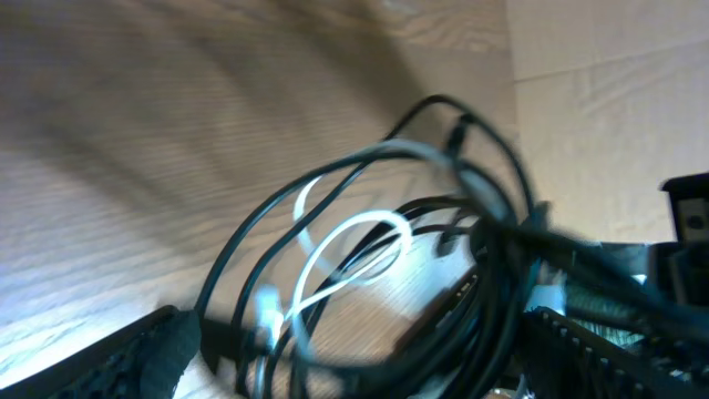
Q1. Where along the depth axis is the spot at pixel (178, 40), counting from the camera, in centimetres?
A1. About 25.1 centimetres from the camera.

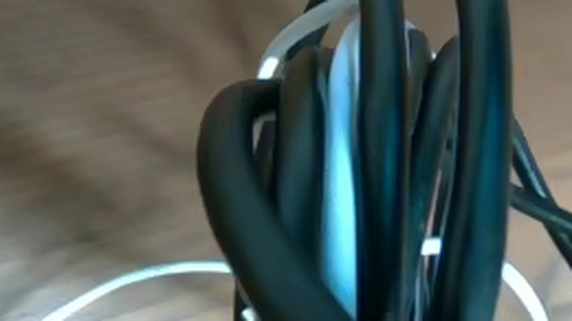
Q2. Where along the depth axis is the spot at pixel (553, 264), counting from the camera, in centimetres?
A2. About 33.6 centimetres from the camera.

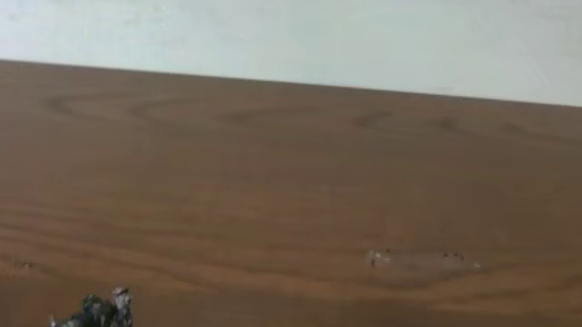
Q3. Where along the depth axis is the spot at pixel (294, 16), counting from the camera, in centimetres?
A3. About 57.8 centimetres from the camera.

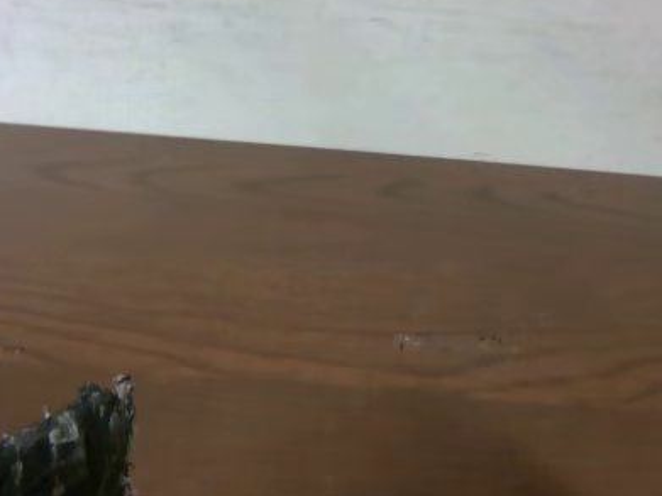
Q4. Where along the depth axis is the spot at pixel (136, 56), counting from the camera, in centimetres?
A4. About 59.1 centimetres from the camera.

